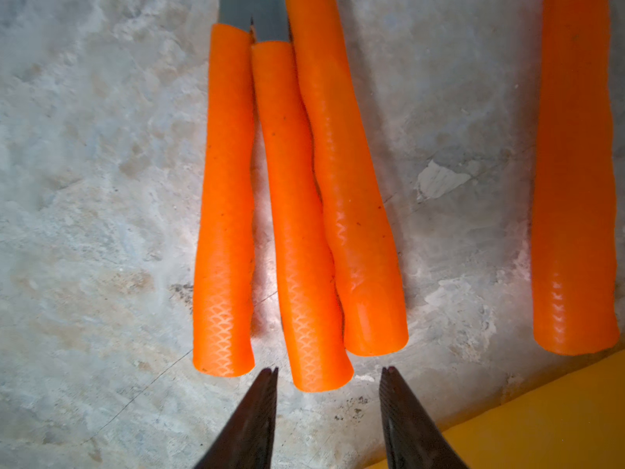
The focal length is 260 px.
[INFO] further back: the spot at <340, 81> or the spot at <184, 287>: spot at <184, 287>
[INFO] range to the spot at <397, 182> (cm): 11.2
[INFO] depth of the spot at <622, 375> (cm): 10.8
[INFO] the spot at <340, 81> distance from the spot at <184, 287> (cm): 12.5
[INFO] Distance (the spot at <463, 264>, the spot at <397, 182>) (cm): 4.9
[INFO] range to the spot at <518, 183> (cm): 10.5
[INFO] the spot at <170, 116> depth from viewpoint (cm): 11.5
[INFO] depth reading for the spot at <463, 264> (cm): 12.0
